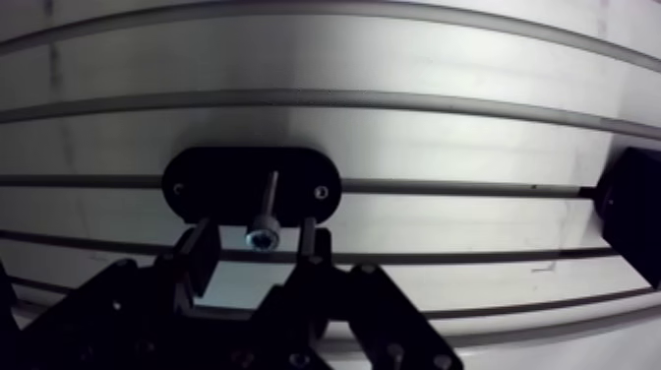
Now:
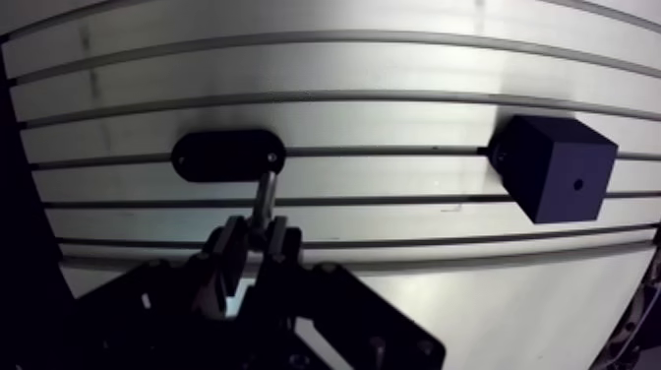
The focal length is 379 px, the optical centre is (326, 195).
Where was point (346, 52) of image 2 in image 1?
[440, 39]
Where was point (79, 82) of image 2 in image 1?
[34, 63]
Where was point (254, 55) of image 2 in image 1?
[300, 30]
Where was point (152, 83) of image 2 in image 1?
[138, 66]
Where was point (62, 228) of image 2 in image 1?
[12, 265]
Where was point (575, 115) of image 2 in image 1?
out of view
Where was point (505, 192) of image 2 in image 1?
[606, 245]
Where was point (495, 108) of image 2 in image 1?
[610, 137]
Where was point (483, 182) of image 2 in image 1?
[584, 234]
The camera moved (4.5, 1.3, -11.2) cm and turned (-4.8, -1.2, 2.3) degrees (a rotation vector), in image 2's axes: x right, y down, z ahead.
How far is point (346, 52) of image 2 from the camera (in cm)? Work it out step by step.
Same point in image 1: (440, 39)
Lens distortion: too large to triangulate
Estimated depth: about 28.6 cm
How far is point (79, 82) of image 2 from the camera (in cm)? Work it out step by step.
Same point in image 1: (34, 63)
Lens distortion: too large to triangulate
Estimated depth: about 29.0 cm
